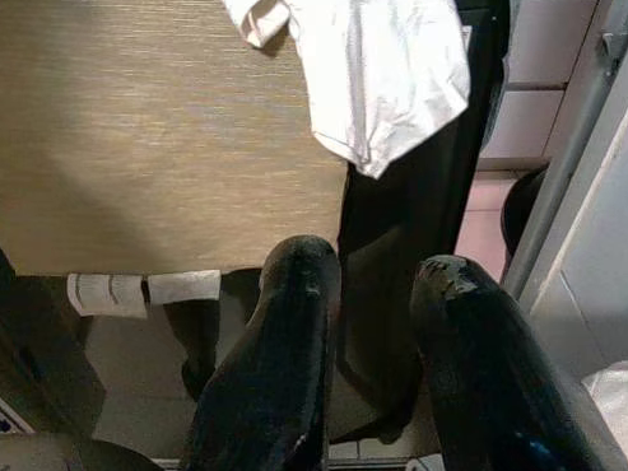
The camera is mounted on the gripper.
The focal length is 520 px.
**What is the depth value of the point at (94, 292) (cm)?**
Roughly 53.2 cm from the viewpoint.

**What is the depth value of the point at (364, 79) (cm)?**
Roughly 35.0 cm from the viewpoint.

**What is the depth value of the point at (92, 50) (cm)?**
Roughly 36.1 cm from the viewpoint.

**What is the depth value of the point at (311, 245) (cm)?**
Roughly 9.4 cm from the viewpoint.

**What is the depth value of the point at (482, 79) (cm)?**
Roughly 37.4 cm from the viewpoint.

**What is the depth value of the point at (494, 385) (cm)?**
Roughly 6.4 cm from the viewpoint.

